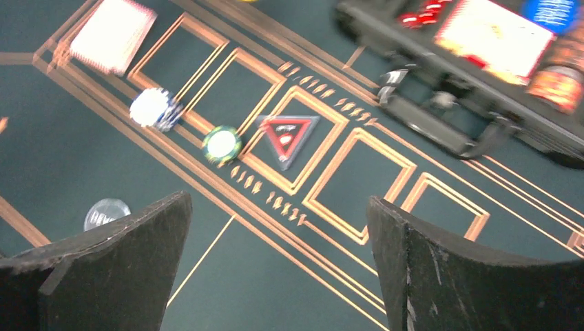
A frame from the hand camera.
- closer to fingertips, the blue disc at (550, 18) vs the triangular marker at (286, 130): triangular marker
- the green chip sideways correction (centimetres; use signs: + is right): -6.8
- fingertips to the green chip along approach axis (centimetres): 14.5
